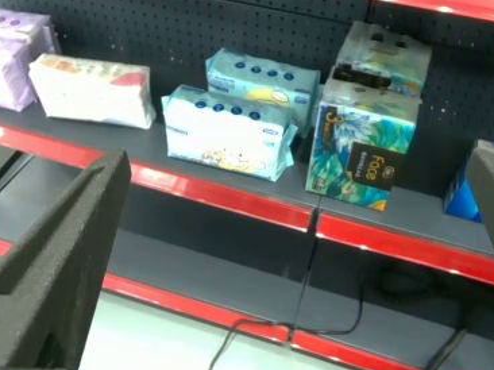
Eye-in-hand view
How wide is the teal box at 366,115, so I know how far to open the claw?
12.9 cm
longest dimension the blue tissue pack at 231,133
20.5 cm
